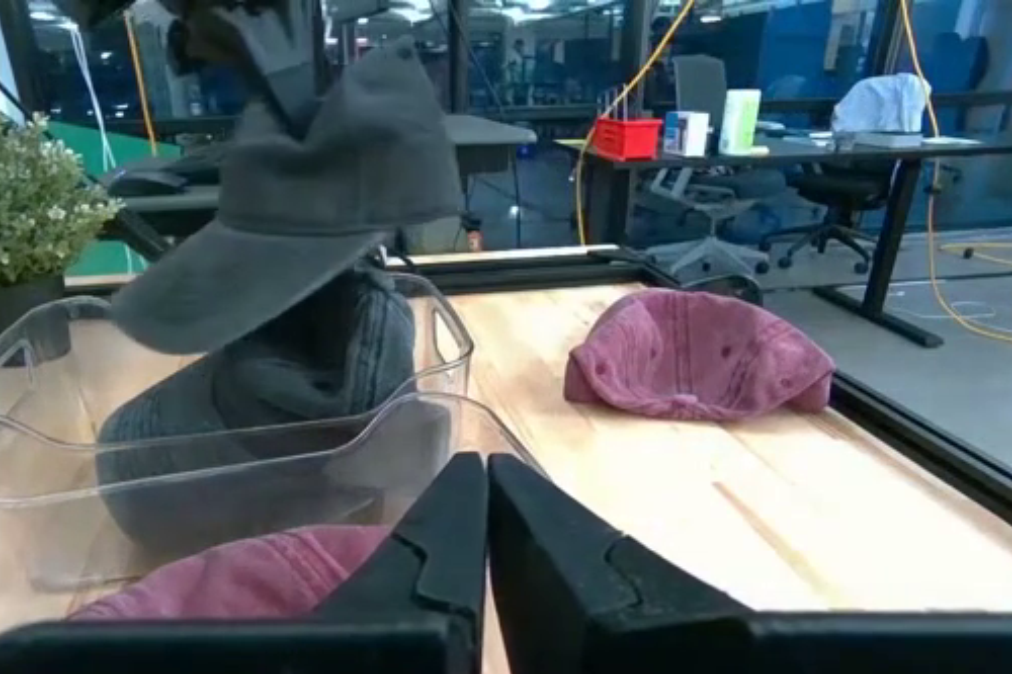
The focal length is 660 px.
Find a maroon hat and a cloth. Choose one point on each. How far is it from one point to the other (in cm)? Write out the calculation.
Maroon hat: at (687, 355), depth ~ 51.6 cm
Cloth: at (260, 577), depth ~ 25.1 cm
Offset in the image plane ~ 28.1 cm
Depth offset = 51.6 - 25.1 = 26.5 cm
Straight-line distance = sqrt(offset in the image plane**2 + depth offset**2) = sqrt(28.1**2 + 26.5**2) = 38.6 cm
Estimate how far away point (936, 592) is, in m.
0.315
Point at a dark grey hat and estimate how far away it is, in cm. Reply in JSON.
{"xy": [322, 193], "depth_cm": 30.7}
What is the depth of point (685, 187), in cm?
349.8
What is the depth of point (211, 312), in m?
0.305
